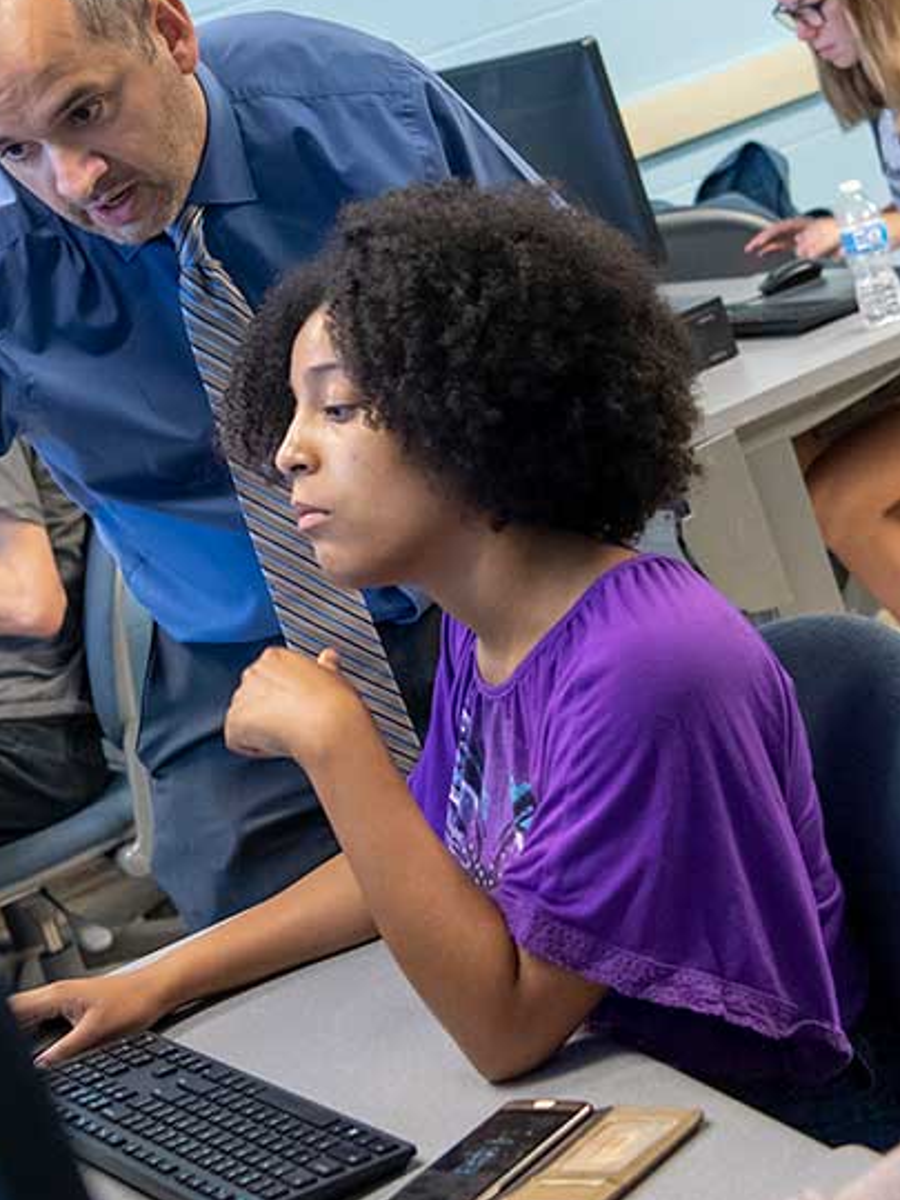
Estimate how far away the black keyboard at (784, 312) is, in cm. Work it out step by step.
Edge pixels: (731, 323), (856, 304)
Physical span ≈ 19.1 cm
Span in the image = √((856 - 731)² + (323 - 304)²) = 126 px
Focal length ≈ 2280 px
Depth = focal length · physical span / span in the image = 2280 · 19.1 / 126 = 345.6 cm
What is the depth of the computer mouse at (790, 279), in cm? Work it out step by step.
Edge pixels: (758, 289), (821, 264)
Physical span ≈ 10.6 cm
Span in the image = √((821 - 758)² + (289 - 264)²) = 68 px
Depth = focal length · physical span / span in the image = 2280 · 10.6 / 68 = 355.4 cm
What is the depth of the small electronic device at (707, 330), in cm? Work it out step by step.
Edge pixels: (699, 300), (719, 365)
Physical span ≈ 9.8 cm
Span in the image = √((719 - 699)² + (365 - 300)²) = 68 px
Depth = focal length · physical span / span in the image = 2280 · 9.8 / 68 = 328.6 cm
